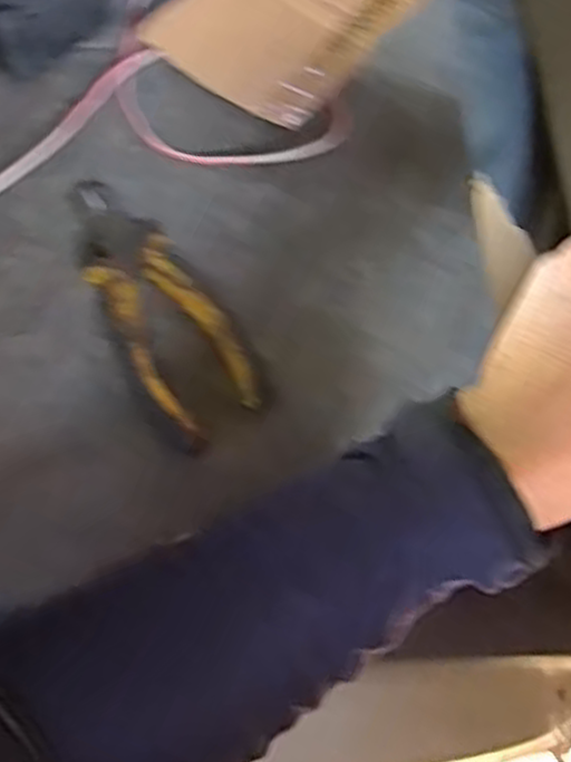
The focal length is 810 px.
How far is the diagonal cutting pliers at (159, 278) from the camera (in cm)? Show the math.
Opposite edges: (93, 181), (242, 412)
Real span across the line of sight ≈ 13.7 cm
Span in the image = √((242 - 93)² + (412 - 181)²) = 275 px
Depth = focal length × real span / span in the image = 810 × 13.7 / 275 = 40.4 cm
